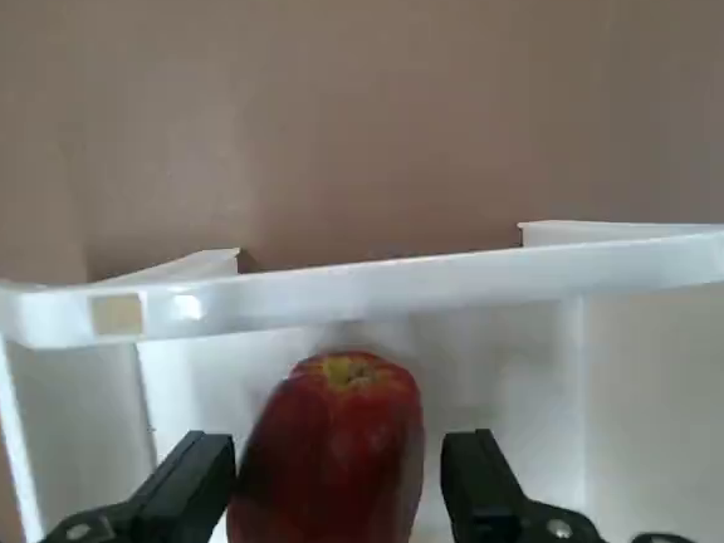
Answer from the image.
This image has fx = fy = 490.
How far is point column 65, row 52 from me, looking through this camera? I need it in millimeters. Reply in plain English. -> From the viewpoint of this photo, point column 65, row 52 is 190 millimeters away.
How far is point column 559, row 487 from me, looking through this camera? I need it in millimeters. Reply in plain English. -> From the viewpoint of this photo, point column 559, row 487 is 227 millimeters away.
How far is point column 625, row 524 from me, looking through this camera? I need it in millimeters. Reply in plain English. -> From the viewpoint of this photo, point column 625, row 524 is 202 millimeters away.
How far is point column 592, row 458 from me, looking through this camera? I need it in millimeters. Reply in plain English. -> From the viewpoint of this photo, point column 592, row 458 is 221 millimeters away.
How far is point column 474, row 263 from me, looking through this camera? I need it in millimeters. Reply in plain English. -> From the viewpoint of this photo, point column 474, row 263 is 100 millimeters away.
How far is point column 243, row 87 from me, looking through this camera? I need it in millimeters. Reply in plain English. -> From the viewpoint of this photo, point column 243, row 87 is 196 millimeters away.
